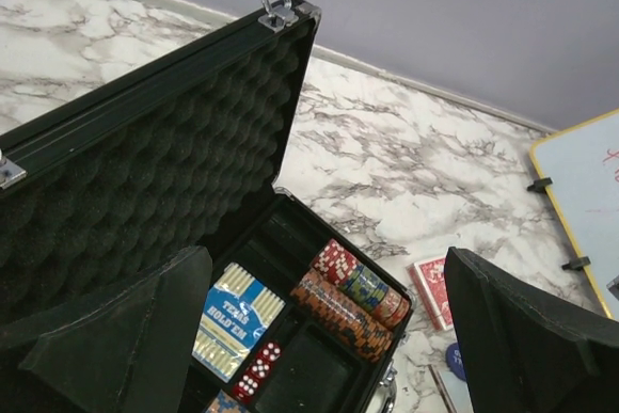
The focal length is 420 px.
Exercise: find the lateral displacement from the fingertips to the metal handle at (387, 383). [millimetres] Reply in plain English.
Centering the tool tip on the metal handle at (387, 383) calls for a sideways translation of 50mm right.

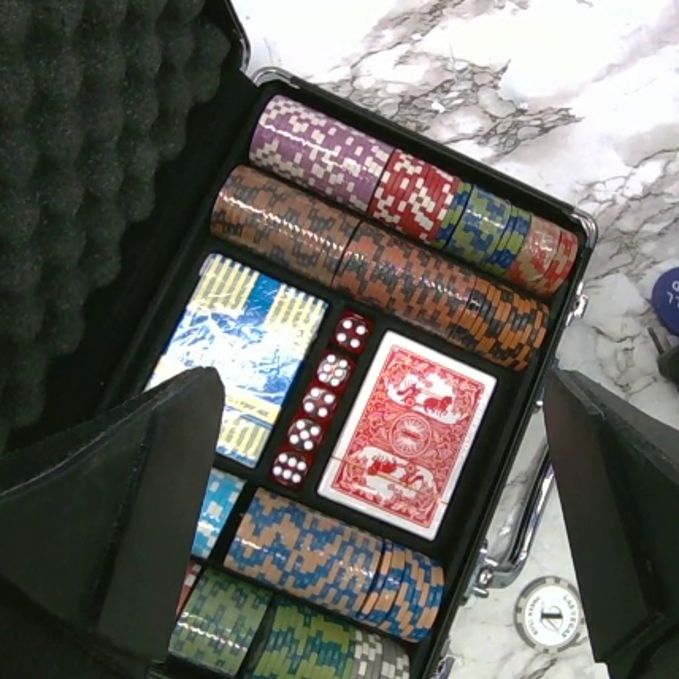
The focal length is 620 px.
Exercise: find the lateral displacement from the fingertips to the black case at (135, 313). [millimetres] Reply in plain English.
Centering the tool tip on the black case at (135, 313) calls for a sideways translation of 125mm left.

